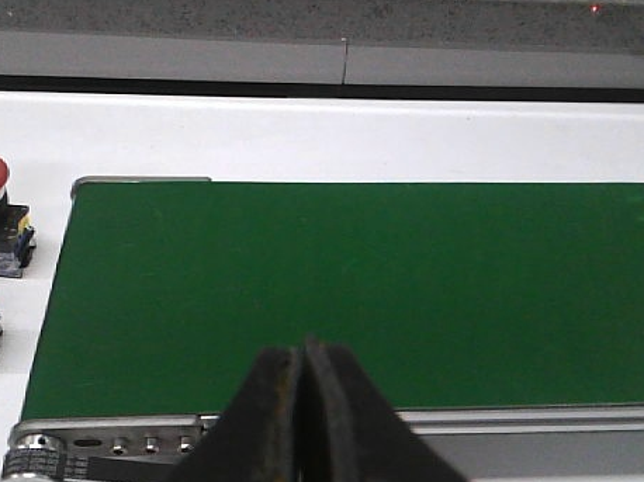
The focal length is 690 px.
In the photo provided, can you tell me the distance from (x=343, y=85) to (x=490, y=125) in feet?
0.412

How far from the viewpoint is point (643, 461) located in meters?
0.375

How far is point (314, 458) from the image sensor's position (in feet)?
0.333

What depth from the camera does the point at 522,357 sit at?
335 millimetres

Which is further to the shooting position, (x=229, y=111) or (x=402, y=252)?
(x=229, y=111)

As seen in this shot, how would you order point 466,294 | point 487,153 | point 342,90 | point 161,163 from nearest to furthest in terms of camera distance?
point 466,294
point 161,163
point 487,153
point 342,90

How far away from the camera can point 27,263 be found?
0.434 metres

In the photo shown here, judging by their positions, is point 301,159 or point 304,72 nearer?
point 301,159

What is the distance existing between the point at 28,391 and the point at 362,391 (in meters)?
0.250

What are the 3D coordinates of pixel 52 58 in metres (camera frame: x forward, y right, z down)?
(0.545, -0.215, -0.146)

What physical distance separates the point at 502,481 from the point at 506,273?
4.23 inches

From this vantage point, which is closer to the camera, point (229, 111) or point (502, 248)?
point (502, 248)

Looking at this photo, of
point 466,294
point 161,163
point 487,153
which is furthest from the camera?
point 487,153

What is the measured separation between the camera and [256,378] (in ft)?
0.332

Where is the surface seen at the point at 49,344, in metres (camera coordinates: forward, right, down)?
(0.319, -0.127, 0.048)

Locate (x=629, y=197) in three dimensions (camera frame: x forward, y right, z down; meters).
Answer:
(0.418, 0.182, -0.026)

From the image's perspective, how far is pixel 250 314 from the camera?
13.41 inches

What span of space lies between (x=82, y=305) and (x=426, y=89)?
36.5 centimetres

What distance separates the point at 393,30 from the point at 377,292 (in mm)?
266

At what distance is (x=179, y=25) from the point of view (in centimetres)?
52.5

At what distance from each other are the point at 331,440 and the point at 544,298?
11.69 inches

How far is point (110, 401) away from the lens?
0.302m

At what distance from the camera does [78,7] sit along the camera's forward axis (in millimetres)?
508
